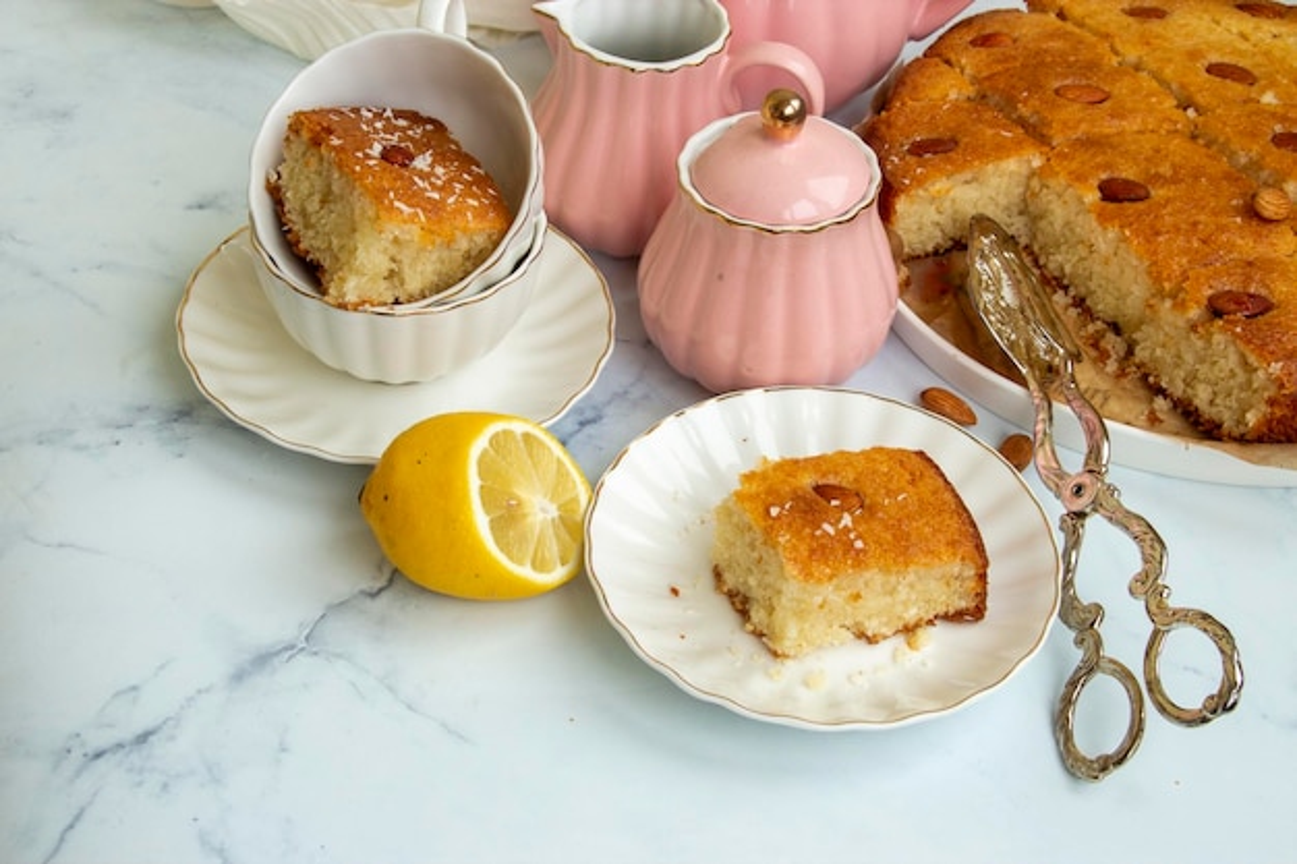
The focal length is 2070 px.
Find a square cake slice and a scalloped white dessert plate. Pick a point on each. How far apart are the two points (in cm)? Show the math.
Square cake slice: at (848, 550), depth ≈ 61.2 cm
Scalloped white dessert plate: at (715, 637), depth ≈ 62.3 cm
Difference across the image ≈ 4.7 cm
Depth difference = 62.3 − 61.2 = 1.1 cm
Distance = √(difference across the image² + depth difference²) = √(4.7² + 1.1²) = 4.8 cm
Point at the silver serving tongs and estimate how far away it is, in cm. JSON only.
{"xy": [1080, 502], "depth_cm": 65.8}
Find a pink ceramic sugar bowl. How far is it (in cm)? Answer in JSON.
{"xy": [769, 253], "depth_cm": 66.5}
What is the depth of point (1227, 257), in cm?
71.6
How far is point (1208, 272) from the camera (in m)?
0.712
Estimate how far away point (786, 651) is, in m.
0.616
